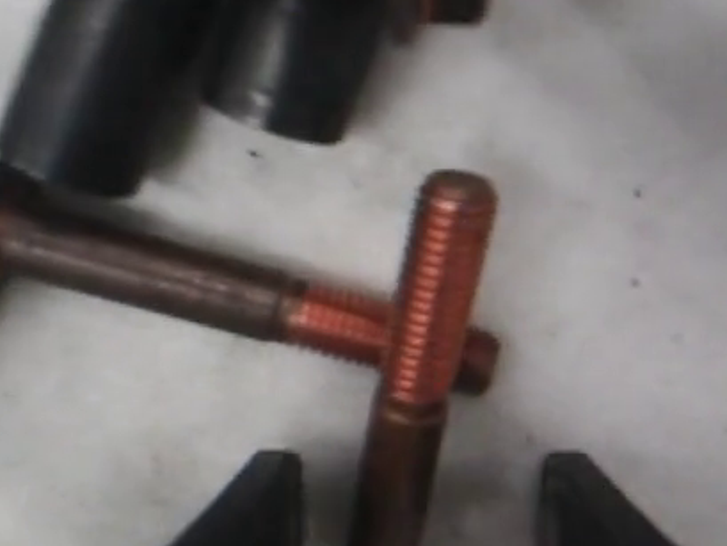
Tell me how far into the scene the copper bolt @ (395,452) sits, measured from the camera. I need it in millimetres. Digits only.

114

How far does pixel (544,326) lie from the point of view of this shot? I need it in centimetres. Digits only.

12.2

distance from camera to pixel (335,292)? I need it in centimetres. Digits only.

12.1

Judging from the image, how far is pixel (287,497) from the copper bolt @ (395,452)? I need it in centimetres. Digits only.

1.7

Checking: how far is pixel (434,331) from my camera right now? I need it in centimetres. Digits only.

10.7

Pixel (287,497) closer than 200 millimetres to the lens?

yes

